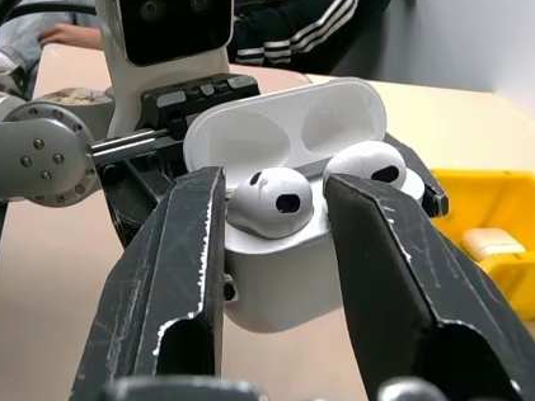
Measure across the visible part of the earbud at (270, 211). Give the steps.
True span ~ 1.5 cm
Opposite edges: (270, 168), (270, 239)
Apparent span = 239 - 168 = 71 px
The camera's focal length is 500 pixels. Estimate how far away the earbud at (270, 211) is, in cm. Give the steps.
Depth = focal length * true span / apparent span = 500 * 1.5 / 71 = 10.6 cm
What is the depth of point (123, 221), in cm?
14.2
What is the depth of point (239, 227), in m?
0.11
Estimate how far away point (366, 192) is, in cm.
8.2
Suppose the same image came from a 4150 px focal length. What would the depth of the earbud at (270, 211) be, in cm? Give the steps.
Depth = focal length * true span / apparent span = 4150 * 1.5 / 71 = 87.7 cm
